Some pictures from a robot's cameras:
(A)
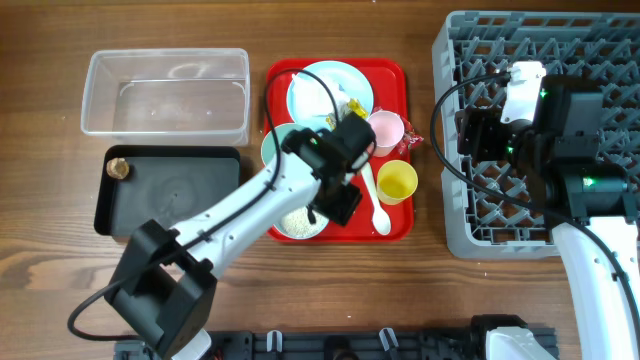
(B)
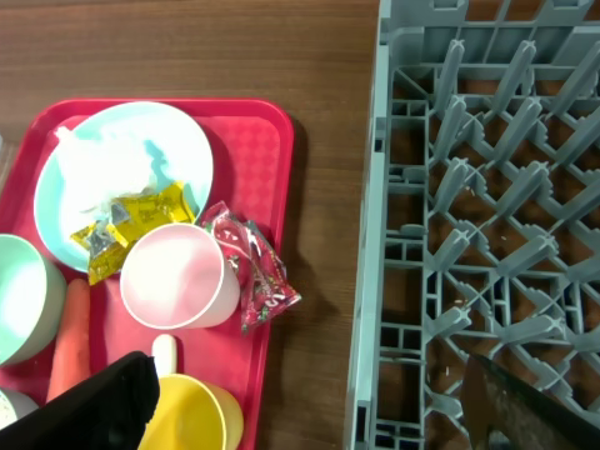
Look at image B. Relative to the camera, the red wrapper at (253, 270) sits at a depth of 0.33 metres.
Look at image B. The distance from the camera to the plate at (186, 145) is 0.42 metres.
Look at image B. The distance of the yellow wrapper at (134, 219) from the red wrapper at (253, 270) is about 0.11 metres.
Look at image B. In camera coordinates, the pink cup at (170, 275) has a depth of 0.34 metres.
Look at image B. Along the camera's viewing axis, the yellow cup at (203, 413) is 0.32 metres out.
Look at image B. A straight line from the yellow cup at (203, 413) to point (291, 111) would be 0.29 metres long.
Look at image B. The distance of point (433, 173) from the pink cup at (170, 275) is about 0.25 metres.
